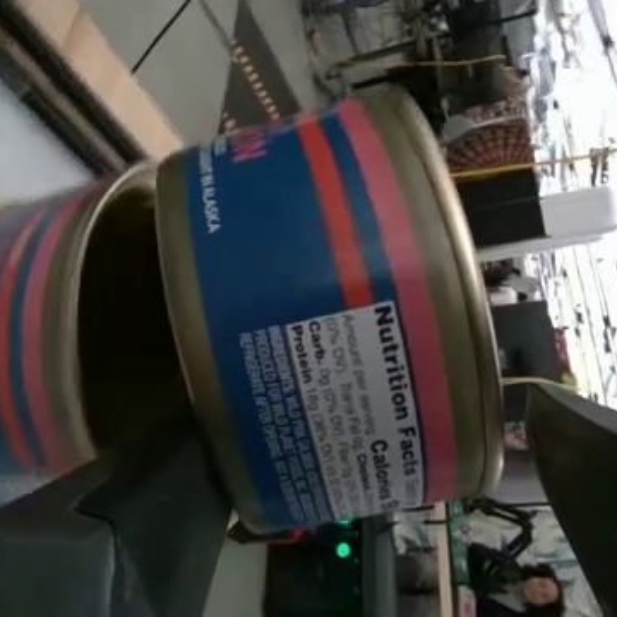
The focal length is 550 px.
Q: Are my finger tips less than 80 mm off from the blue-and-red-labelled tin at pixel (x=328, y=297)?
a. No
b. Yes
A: b.
